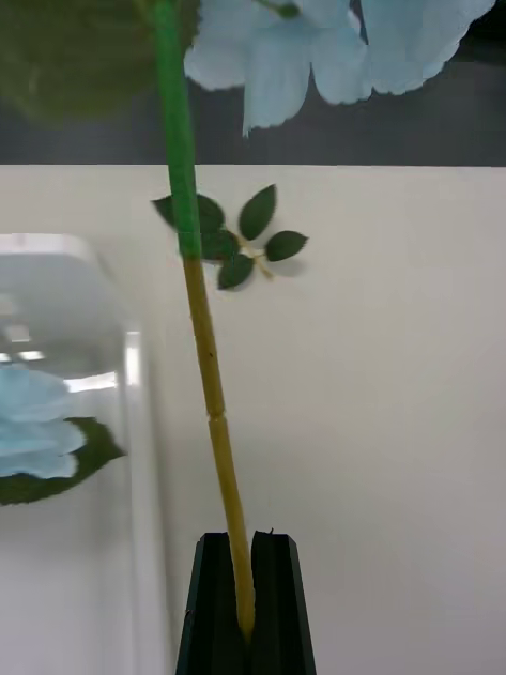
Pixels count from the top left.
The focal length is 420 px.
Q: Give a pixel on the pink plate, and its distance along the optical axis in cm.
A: I don't see any pink plate in this image.
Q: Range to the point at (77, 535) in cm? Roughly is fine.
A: around 29 cm
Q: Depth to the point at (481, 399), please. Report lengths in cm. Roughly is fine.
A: around 42 cm
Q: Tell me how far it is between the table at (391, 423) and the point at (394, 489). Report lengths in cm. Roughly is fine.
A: around 6 cm
